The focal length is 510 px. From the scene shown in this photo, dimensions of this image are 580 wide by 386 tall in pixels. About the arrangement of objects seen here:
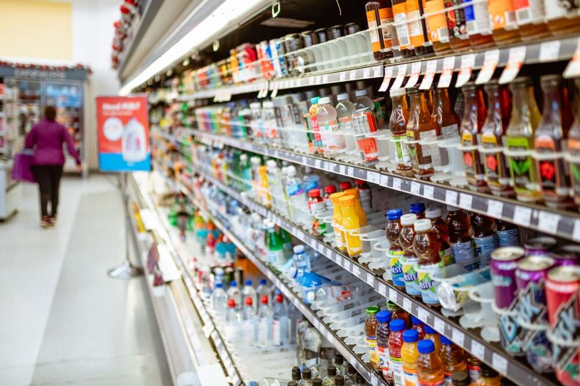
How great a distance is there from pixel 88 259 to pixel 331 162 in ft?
16.1

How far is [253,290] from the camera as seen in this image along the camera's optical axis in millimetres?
3578

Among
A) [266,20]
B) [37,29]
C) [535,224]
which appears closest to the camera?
[535,224]

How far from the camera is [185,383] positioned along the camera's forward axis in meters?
2.80

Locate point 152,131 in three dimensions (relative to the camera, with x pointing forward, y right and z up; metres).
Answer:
(9.96, -2.68, 1.20)

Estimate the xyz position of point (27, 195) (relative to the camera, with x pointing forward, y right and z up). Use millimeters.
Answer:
(11047, -5668, -63)

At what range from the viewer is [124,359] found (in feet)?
12.5

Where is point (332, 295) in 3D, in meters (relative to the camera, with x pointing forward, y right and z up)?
(2.62, 0.22, -0.53)

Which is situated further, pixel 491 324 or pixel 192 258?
pixel 192 258

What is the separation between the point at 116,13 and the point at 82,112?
2.98 metres

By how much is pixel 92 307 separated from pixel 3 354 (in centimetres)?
101

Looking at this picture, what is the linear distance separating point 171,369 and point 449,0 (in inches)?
109

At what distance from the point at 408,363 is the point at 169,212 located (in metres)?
5.21

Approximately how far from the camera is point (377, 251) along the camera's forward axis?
7.24 feet

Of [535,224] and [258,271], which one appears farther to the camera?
[258,271]

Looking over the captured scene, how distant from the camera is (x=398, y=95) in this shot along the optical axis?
6.08 ft

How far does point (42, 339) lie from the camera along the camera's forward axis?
13.6 feet

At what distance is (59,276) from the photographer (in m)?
5.71

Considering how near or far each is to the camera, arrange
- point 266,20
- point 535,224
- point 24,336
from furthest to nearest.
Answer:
point 24,336 → point 266,20 → point 535,224

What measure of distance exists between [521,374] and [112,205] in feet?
30.9

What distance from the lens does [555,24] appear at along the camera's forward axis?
3.92ft

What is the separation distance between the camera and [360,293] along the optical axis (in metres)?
2.67

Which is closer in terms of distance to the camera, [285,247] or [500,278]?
[500,278]
